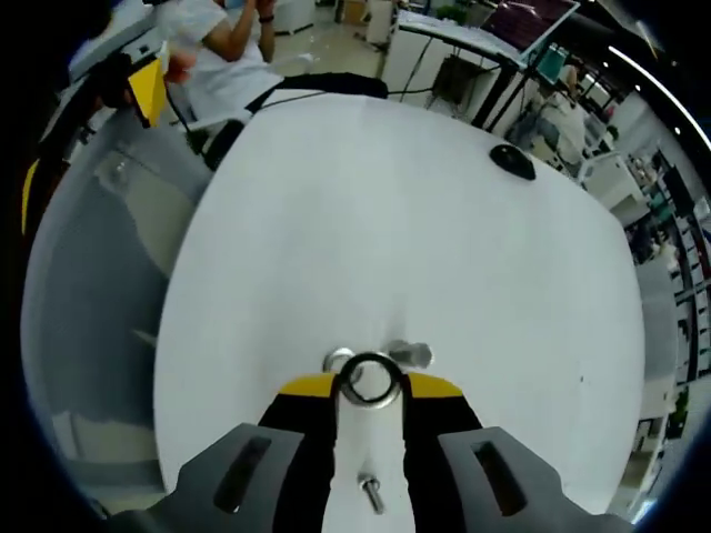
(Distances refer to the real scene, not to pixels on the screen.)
The direct distance between pixel 322,219 and pixel 556,338 works out to 0.35 metres.
The distance between the camera and pixel 168,195 comes out to 0.20 metres.
From the look of it, the held washer at pixel 367,378 is 0.20 metres from the camera.
distance from the held washer at pixel 367,378 to pixel 168,195 is roughly 0.31 metres
Of the large bolt at pixel 413,355 and pixel 556,338, nearest the camera position is the large bolt at pixel 413,355.
